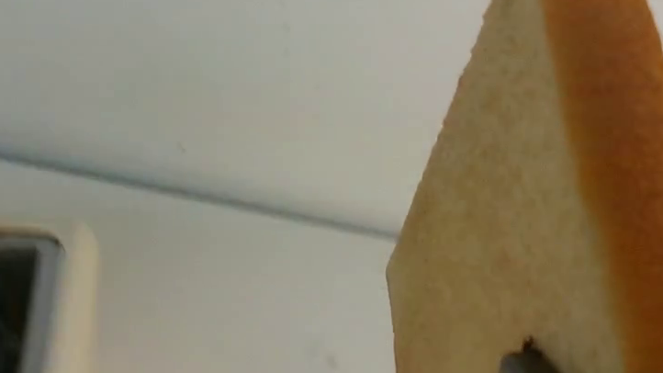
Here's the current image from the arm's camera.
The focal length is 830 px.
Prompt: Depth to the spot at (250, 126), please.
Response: 61.2 centimeters

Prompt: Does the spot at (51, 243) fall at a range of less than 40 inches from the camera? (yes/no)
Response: yes

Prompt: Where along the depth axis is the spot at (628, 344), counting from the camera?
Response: 8.6 centimeters

